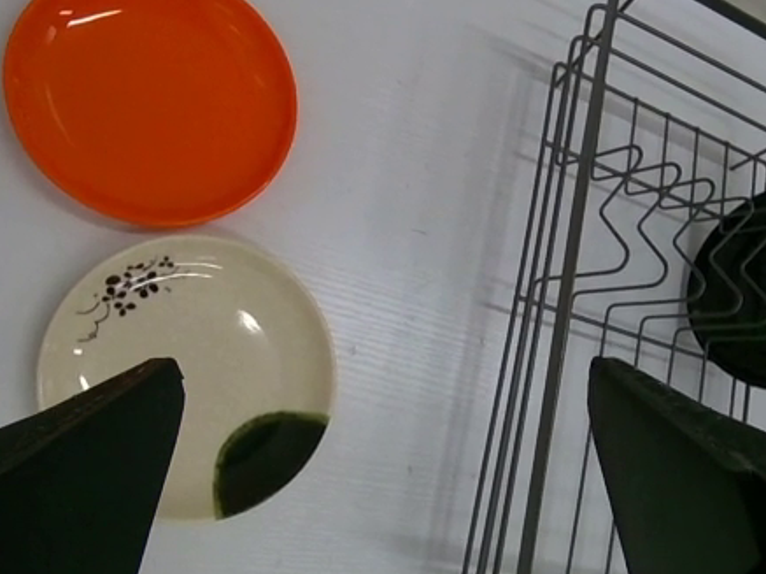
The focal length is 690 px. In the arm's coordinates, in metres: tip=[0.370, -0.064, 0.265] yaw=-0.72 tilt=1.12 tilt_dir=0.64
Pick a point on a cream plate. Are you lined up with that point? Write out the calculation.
Cream plate: pixel (204, 301)
Going straight down, the gripper lands at: (217, 408)
Error right in the image ≈ -0.010 m
Error up in the image ≈ 0.058 m
Image right, in the arm's axes = (cos(yaw), sin(yaw)) = (cos(-0.72), sin(-0.72)) = (0.752, -0.659)
Image up, in the arm's axes = (-sin(yaw), cos(yaw)) = (0.659, 0.752)
Move = error right × image right + error up × image up = -0.010 × (0.752, -0.659) + 0.058 × (0.659, 0.752) = (0.031, 0.050) m
Goal = tip + move = (0.370, -0.064) + (0.031, 0.050) = (0.401, -0.014) m
Distance to move = √(0.031² + 0.050²) = 0.059 m
Lined up (within 0.02 m)? 0.059 ≥ 0.02, so no
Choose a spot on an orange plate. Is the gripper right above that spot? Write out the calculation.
Orange plate: pixel (149, 86)
Going straight down, the gripper lands at: (217, 408)
Error right in the image ≈ -0.046 m
Error up in the image ≈ 0.177 m
Image right, in the arm's axes = (cos(yaw), sin(yaw)) = (cos(-0.72), sin(-0.72)) = (0.752, -0.659)
Image up, in the arm's axes = (-sin(yaw), cos(yaw)) = (0.659, 0.752)
Move = error right × image right + error up × image up = -0.046 × (0.752, -0.659) + 0.177 × (0.659, 0.752) = (0.082, 0.163) m
Goal = tip + move = (0.370, -0.064) + (0.082, 0.163) = (0.452, 0.099) m
Distance to move = √(0.082² + 0.163²) = 0.182 m
Lined up (within 0.02 m)? 0.182 ≥ 0.02, so no
